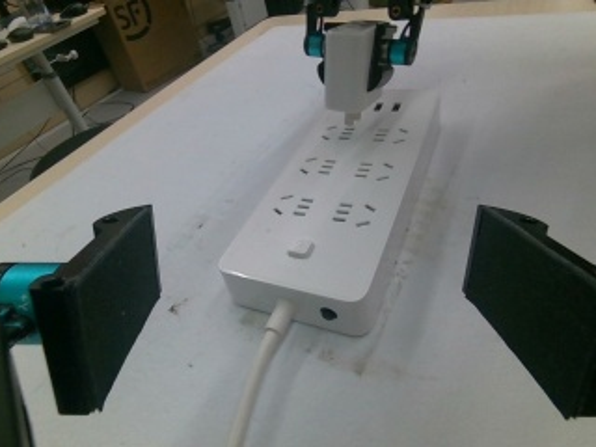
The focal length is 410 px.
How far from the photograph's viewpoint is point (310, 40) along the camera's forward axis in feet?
0.910

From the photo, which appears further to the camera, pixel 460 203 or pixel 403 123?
pixel 403 123

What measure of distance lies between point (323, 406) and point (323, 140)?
0.187 metres

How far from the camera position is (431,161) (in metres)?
0.309

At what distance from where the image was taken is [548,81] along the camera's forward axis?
1.188 feet

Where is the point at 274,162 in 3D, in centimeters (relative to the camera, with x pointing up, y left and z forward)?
(5.2, 2.1, 34.8)

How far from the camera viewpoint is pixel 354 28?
0.250 m

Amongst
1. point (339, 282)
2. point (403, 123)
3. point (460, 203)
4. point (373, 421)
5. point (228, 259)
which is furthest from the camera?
point (403, 123)

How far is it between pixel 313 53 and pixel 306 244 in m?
0.143

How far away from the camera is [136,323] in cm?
9.1

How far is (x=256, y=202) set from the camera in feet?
1.027

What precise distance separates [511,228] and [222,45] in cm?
318.7

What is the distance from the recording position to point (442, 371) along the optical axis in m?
0.190

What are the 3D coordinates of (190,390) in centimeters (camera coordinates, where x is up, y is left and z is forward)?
(-8.6, 5.5, 20.5)

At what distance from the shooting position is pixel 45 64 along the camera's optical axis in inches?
63.42

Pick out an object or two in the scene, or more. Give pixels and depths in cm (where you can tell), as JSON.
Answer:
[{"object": "white power strip", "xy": [347, 200], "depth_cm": 24.7}, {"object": "white power cord", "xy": [263, 371]}, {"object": "charger", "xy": [351, 64], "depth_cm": 25.4}]

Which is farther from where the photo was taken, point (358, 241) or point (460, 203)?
point (460, 203)

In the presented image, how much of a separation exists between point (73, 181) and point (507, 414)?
40.6 centimetres
